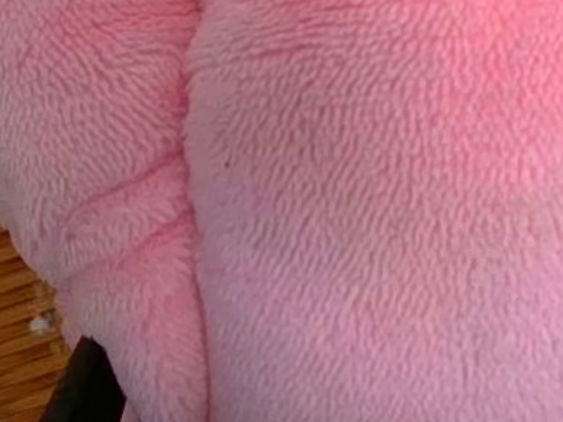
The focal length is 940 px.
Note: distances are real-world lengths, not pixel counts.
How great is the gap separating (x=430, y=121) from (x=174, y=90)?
0.023 metres

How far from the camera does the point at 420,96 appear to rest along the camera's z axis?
70 mm

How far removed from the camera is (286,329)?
0.250ft

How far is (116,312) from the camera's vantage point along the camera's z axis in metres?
0.084

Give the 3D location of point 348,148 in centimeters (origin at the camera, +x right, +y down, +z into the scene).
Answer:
(0.5, -0.5, 7.2)

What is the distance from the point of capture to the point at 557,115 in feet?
0.230

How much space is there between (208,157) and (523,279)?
2.7 centimetres

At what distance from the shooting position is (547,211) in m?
0.070

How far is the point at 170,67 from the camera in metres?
0.081

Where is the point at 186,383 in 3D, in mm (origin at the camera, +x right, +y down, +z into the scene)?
(-8, 15, 82)

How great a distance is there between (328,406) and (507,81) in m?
0.029

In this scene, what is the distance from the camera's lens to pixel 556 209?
2.77 inches

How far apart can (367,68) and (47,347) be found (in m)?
0.139

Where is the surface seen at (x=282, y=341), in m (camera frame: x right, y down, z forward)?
(0.000, 0.011, 0.076)

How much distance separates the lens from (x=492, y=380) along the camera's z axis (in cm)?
7.3

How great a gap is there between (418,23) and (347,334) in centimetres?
2.4

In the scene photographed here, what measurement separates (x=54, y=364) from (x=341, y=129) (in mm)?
135

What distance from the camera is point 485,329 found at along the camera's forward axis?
0.073 m
